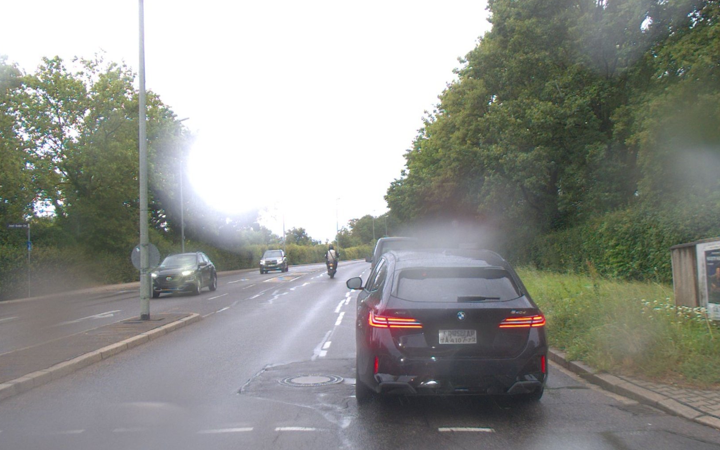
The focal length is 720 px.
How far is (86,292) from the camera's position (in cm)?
3439

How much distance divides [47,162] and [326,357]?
131ft

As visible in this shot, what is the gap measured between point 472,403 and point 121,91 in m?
39.7

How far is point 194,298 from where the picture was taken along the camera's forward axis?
23711 millimetres

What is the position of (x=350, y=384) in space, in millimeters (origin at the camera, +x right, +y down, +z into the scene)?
(-85, 1282, 6007)

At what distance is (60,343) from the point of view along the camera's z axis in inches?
447

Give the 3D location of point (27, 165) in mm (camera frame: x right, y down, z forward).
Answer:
(-16398, -2808, 35309)

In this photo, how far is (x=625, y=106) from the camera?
1042 inches

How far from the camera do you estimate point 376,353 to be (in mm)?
6098

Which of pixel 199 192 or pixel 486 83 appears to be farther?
pixel 199 192

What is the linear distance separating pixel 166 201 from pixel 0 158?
17.8 meters

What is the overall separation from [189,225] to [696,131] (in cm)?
3952

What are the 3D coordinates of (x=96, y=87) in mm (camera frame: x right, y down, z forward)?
(-14583, -7269, 39767)

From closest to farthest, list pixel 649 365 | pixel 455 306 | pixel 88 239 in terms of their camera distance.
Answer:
1. pixel 455 306
2. pixel 649 365
3. pixel 88 239

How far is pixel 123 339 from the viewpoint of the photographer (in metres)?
11.7

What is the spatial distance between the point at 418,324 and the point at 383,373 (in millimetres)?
518

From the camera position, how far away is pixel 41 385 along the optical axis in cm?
839

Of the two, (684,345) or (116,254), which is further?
(116,254)

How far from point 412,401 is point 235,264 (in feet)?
202

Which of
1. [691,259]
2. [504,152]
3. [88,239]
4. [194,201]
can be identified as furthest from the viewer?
[194,201]

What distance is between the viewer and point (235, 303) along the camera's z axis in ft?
69.5

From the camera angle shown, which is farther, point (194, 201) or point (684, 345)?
point (194, 201)

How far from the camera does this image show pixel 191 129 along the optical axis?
191 ft
